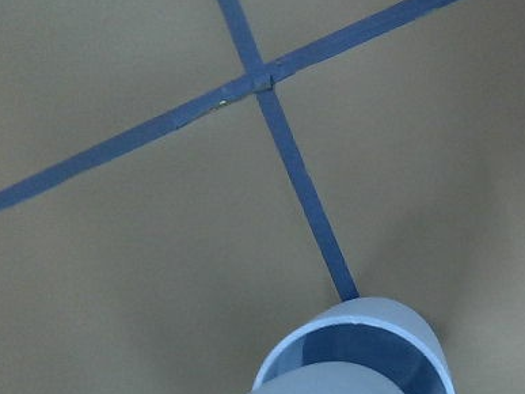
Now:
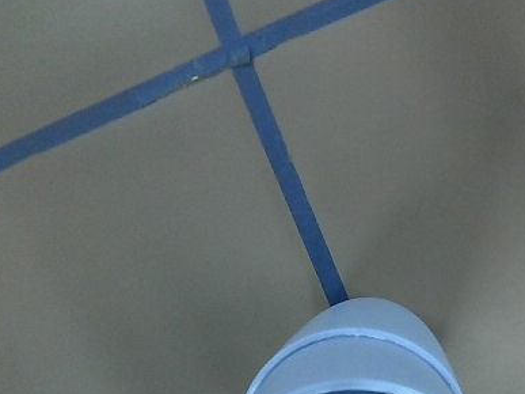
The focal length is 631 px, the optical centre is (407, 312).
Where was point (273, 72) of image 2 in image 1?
[292, 96]
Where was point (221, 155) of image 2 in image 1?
[246, 170]
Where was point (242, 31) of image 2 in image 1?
[264, 60]
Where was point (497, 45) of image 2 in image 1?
[494, 67]
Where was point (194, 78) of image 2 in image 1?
[222, 102]
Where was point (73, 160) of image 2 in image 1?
[116, 177]
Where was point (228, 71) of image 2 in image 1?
[252, 95]
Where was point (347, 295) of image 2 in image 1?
[358, 294]
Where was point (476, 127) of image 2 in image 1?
[476, 141]
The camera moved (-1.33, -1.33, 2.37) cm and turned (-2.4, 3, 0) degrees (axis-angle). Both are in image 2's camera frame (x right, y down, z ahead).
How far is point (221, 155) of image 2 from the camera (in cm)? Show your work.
In image 1: (246, 170)
Lens distortion: small
Corrected for the turn = (246, 170) rotated by (2.4, -3, 0) degrees = (208, 140)
Parallax in y = 140 − 155 = -15 px
Pixels from centre = 140 − 312 = -172 px
Depth = (focal length × move down − pixels from centre × move ahead) / parallax = (631 × (-1.33) − (-172) × 2.37) / (-15) = (-839.23 − (-407.64)) / (-15) = -431.59 / (-15) = 28.8 cm
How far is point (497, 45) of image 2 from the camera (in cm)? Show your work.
In image 1: (494, 67)
Lens distortion: small
Corrected for the turn = (494, 67) rotated by (2.4, -3, 0) degrees = (462, 38)
Parallax in x = 462 − 497 = -35 px
Pixels from centre = 462 − 407 = 55 px
Depth = (focal length × move right − pixels from centre × move ahead) / parallax = (631 × (-1.33) − 55 × 2.37) / (-35) = (-839.23 − 130.35) / (-35) = -969.58 / (-35) = 27.7 cm
